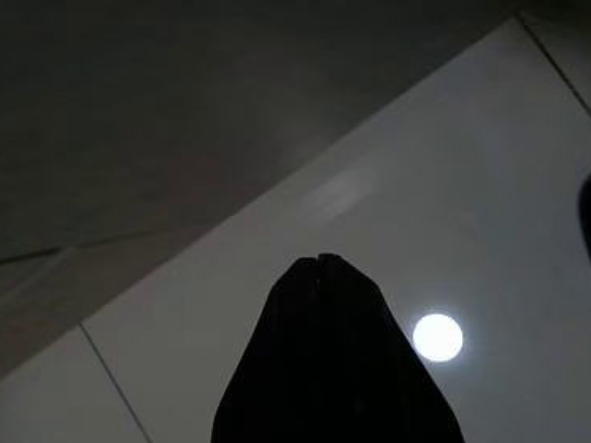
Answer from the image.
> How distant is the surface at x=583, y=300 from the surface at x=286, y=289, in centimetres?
58.8
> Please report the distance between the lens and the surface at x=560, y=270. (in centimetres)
61.1
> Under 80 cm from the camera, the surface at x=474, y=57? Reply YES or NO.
YES
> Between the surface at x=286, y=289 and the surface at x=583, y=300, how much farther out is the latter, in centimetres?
51.6
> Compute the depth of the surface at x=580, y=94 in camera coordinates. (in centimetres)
60.6
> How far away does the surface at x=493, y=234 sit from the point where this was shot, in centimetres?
62.3
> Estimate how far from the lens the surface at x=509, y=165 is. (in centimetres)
60.8
